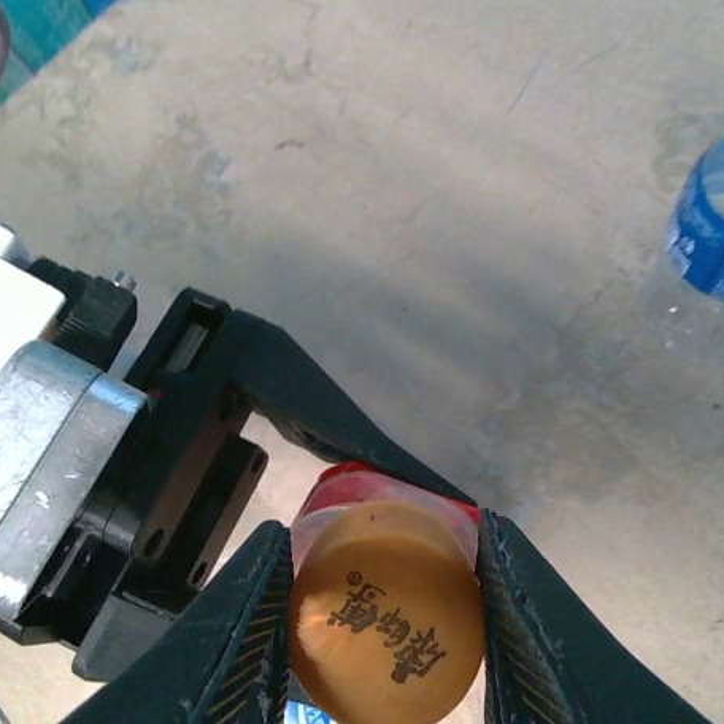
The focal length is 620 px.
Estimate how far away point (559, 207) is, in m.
0.391
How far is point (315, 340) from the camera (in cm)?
38.6
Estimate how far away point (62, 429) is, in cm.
10.7
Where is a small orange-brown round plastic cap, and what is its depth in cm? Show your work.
Pixel: (385, 616)
Edge pixels: (291, 592), (480, 592)
Span in pixels = 480 - 291 = 189 px
Actual span ~ 2.7 cm
Depth = focal length * actual span / span in pixels = 620 * 2.7 / 189 = 8.9 cm
